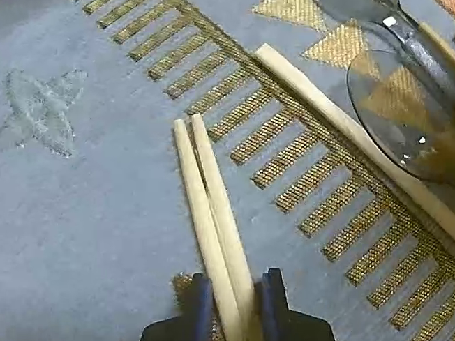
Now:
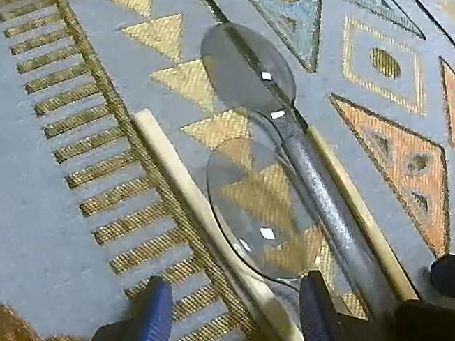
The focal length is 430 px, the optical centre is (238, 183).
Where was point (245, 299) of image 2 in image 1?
[409, 205]
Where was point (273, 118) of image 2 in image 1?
[385, 23]
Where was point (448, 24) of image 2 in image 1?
out of view
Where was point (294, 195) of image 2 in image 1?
[427, 94]
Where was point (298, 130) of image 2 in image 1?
[412, 30]
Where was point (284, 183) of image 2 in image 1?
[414, 85]
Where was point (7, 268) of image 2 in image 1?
[174, 239]
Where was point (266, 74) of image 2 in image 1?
out of view
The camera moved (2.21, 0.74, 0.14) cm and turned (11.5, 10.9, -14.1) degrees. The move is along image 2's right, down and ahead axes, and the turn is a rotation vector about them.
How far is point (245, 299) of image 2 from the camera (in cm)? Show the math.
Match in image 1: (409, 205)
Lens distortion: too large to triangulate
Depth ≈ 13.7 cm
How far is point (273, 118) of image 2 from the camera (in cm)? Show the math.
Match in image 1: (385, 23)
Lens distortion: too large to triangulate
Depth ≈ 16.8 cm
